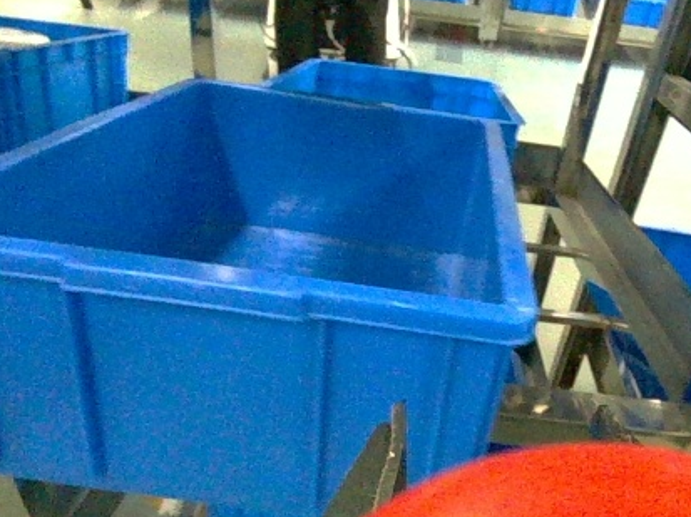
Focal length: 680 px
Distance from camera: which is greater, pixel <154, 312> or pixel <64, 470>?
pixel <64, 470>
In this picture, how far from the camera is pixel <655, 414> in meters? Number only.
0.57
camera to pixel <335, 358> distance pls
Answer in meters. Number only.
0.37
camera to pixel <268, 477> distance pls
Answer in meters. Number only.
0.41
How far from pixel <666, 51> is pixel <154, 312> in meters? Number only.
0.94
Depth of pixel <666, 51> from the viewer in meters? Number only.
1.01
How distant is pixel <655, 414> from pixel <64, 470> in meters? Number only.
0.47
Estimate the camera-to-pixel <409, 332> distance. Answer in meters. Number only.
0.35
